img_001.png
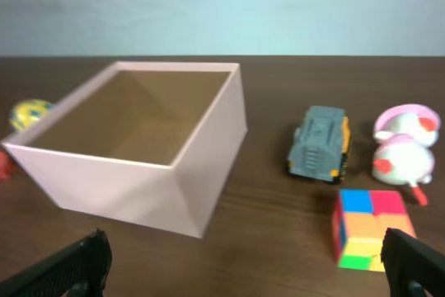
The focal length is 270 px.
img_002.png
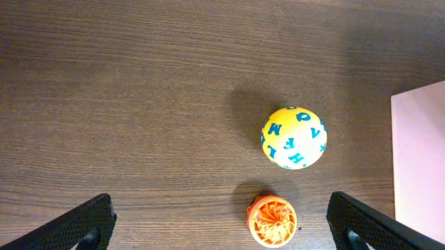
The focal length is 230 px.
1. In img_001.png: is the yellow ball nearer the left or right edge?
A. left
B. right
A
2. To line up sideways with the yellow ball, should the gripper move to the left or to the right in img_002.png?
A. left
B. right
B
